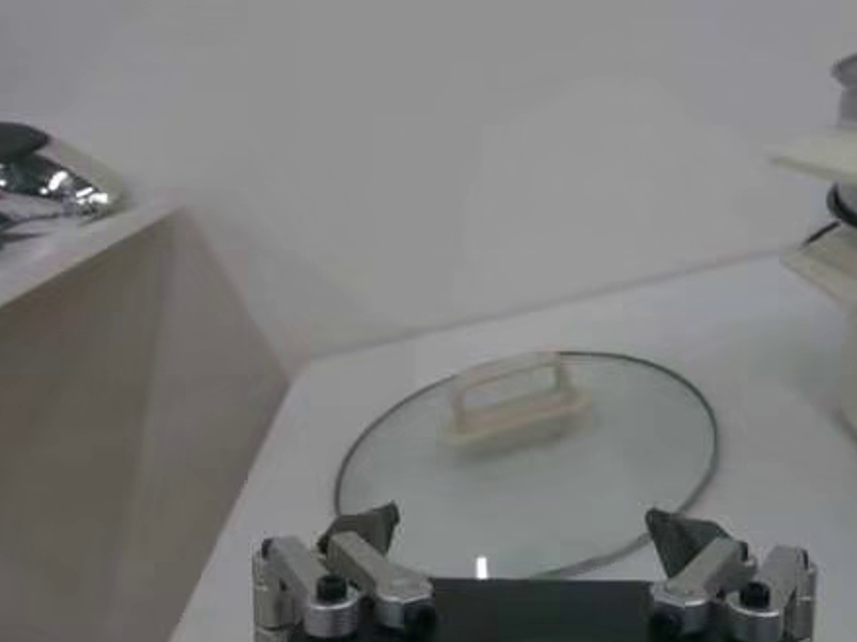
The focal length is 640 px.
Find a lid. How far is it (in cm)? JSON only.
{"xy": [528, 465], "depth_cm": 45.3}
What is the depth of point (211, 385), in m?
0.731
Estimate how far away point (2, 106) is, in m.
0.594
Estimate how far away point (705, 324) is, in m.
0.592
